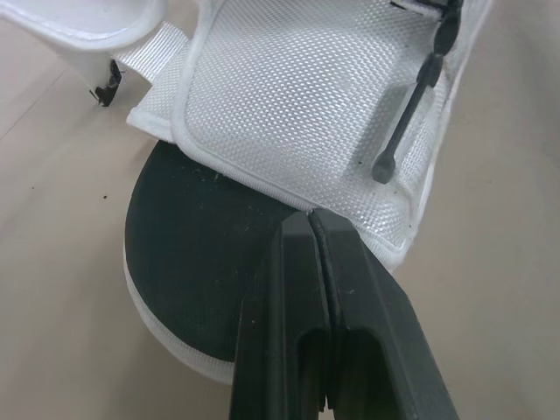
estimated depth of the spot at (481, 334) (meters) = 0.098
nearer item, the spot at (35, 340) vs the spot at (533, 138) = spot at (35, 340)
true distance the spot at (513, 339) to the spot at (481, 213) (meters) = 0.044
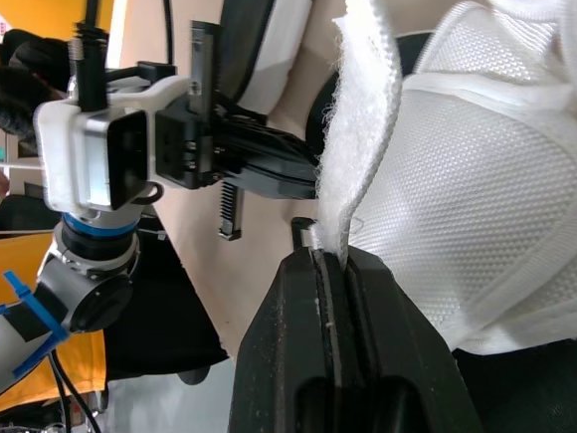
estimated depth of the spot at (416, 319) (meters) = 0.066
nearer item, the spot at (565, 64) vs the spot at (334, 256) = spot at (334, 256)
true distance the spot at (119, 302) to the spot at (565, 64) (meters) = 0.363
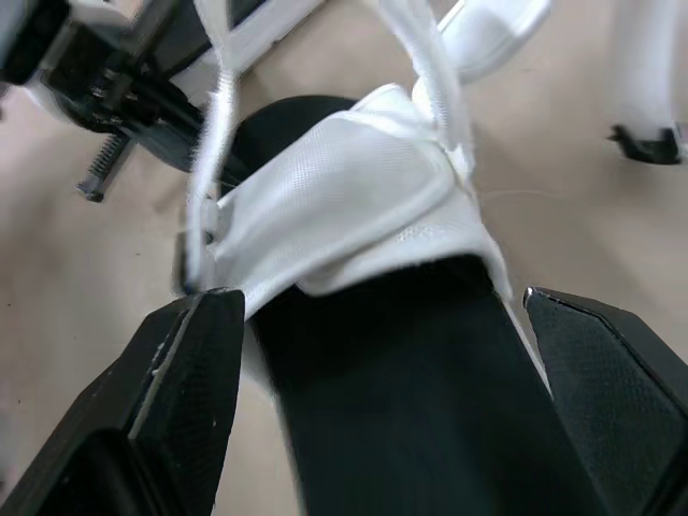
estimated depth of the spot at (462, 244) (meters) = 0.122
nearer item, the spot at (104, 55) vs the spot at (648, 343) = spot at (648, 343)
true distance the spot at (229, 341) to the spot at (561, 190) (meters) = 0.149
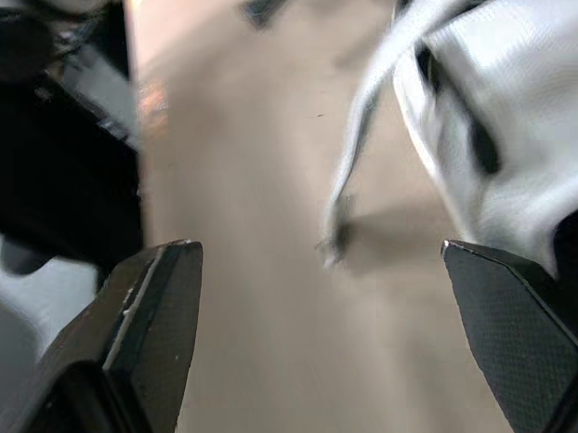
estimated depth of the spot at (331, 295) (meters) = 0.136
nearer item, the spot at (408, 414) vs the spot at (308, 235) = spot at (408, 414)
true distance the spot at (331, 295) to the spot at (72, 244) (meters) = 0.815
